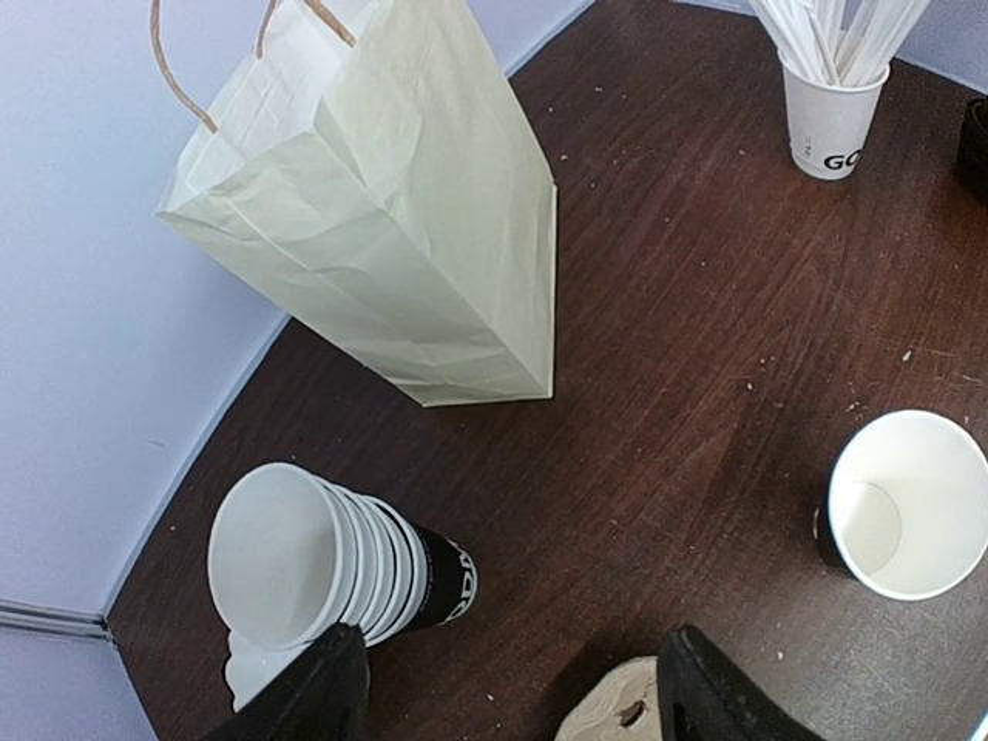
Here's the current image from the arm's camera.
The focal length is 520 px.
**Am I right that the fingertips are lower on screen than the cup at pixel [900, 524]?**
Yes.

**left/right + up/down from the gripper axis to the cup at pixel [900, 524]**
Right 24.7 cm, then down 9.9 cm.

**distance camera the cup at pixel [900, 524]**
25.7 cm.

